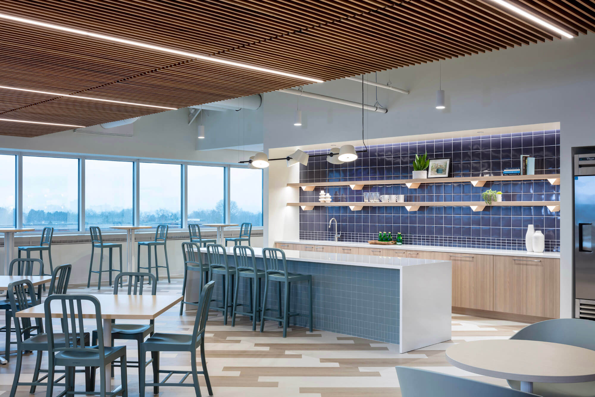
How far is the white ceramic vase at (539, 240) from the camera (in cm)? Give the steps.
Endpoints: (538, 230), (538, 252)
Actual size: about 28.5 cm
Size in pixels = 252 - 230 = 22 px
Focal length: about 510 px
Distance = focal length * actual size / size in pixels = 510 * 28.5 / 22 = 660.7 cm
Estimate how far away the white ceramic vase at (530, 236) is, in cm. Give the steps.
Endpoints: (530, 224), (528, 251)
Actual size: about 36.0 cm
Size in pixels = sqrt((530 - 528)^2 + (251 - 224)^2) = 27 px
Distance = focal length * actual size / size in pixels = 510 * 36.0 / 27 = 680.0 cm
